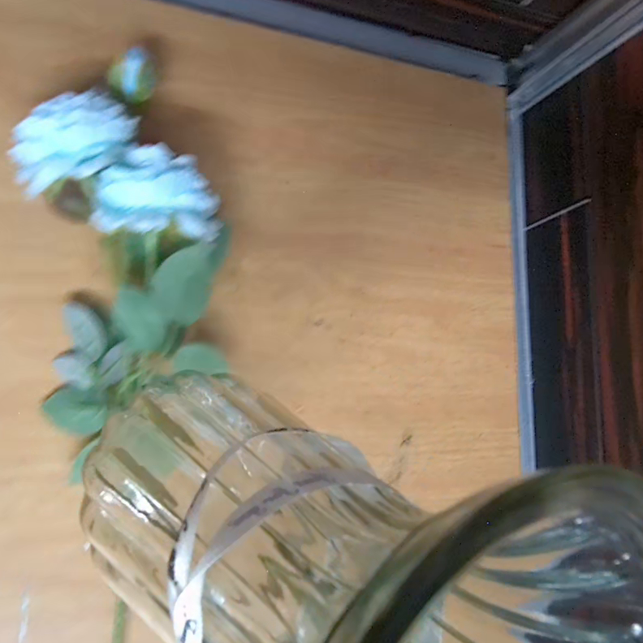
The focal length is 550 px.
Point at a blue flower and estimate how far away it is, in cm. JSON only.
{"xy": [75, 135], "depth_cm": 31.3}
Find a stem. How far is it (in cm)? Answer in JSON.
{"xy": [118, 632], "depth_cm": 35.1}
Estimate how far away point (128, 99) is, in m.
0.352
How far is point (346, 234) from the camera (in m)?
0.430
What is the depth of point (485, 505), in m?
0.082
